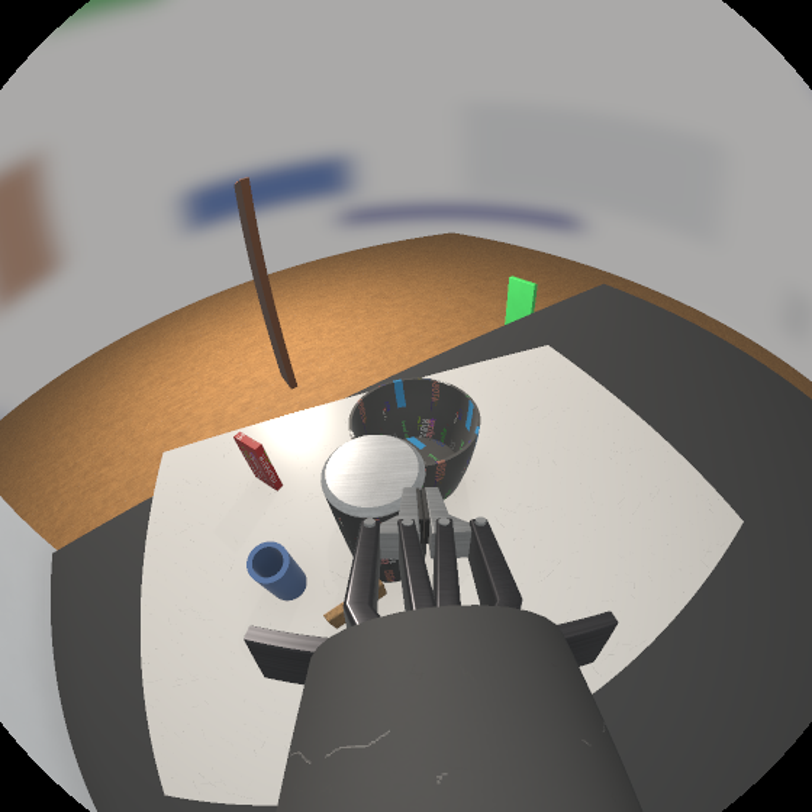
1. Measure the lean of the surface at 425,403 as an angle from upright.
About 8 degrees
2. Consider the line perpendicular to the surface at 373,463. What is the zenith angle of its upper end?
About 0 degrees
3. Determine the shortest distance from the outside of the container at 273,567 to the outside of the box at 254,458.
About 9.1 centimetres
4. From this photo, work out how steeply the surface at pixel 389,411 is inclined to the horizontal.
About 82 degrees
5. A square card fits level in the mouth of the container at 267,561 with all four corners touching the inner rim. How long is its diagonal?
About 2.8 centimetres
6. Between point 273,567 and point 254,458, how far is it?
About 11.3 centimetres
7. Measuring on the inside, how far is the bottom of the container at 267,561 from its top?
About 4.4 centimetres
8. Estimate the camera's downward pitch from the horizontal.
About 40 degrees
